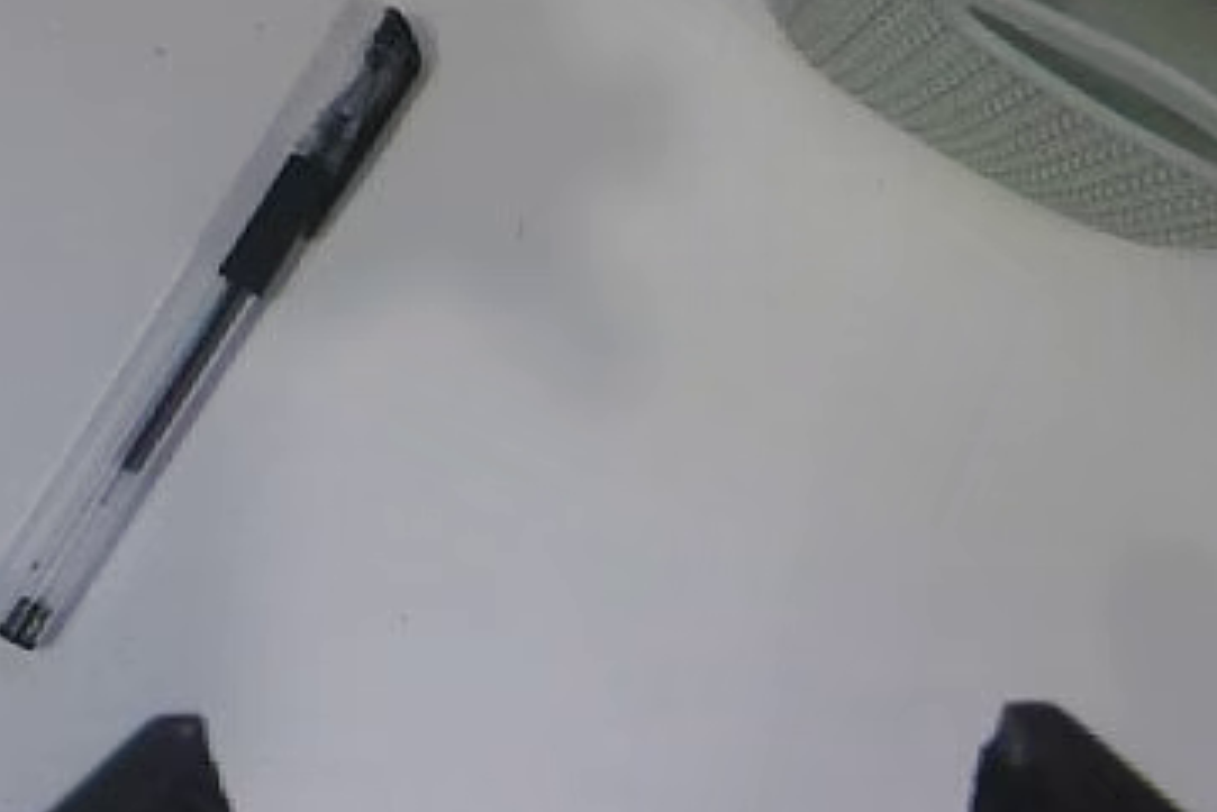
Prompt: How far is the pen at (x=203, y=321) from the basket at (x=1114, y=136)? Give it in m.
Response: 0.183

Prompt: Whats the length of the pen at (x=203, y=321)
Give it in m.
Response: 0.151

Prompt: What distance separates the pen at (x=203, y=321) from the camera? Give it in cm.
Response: 33.9

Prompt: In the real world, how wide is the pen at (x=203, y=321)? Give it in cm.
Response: 1.8

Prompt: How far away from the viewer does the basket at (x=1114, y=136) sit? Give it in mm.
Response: 310

